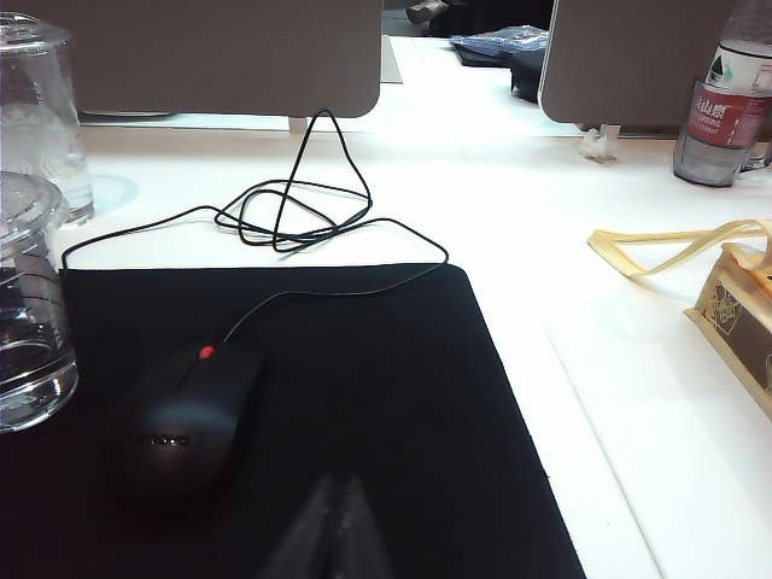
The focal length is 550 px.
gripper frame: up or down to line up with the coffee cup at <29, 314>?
Down.
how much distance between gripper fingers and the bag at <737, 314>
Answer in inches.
12.8 in.
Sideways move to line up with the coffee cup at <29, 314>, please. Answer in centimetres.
Left: 16.1 cm.
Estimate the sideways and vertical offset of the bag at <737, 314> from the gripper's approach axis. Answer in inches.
Right: 8.4 in, then down: 4.2 in.
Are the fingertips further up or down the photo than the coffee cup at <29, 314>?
Down.
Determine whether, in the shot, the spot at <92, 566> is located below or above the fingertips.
Below.
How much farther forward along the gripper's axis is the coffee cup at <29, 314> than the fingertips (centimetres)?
14.4 cm.
